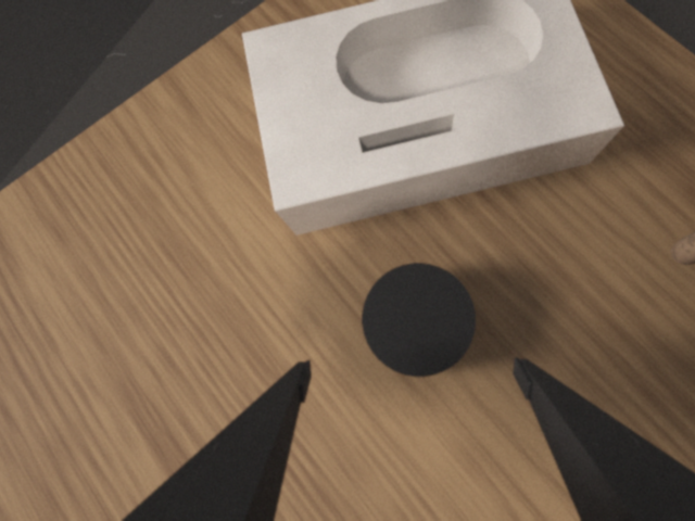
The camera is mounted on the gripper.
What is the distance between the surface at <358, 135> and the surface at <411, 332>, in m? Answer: about 0.085 m
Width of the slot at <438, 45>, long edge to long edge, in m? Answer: about 0.045 m
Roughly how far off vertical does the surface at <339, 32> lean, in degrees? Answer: about 89°
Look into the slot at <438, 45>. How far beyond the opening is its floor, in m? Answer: about 0.019 m
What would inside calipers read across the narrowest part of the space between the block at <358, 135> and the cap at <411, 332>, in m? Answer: about 0.032 m
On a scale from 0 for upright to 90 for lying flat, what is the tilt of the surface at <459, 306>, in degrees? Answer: about 90°
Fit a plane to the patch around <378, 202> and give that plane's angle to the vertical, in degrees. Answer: about 0°
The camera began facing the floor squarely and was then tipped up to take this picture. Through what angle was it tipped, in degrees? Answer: about 16°
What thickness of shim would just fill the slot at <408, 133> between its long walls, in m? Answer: about 0.008 m
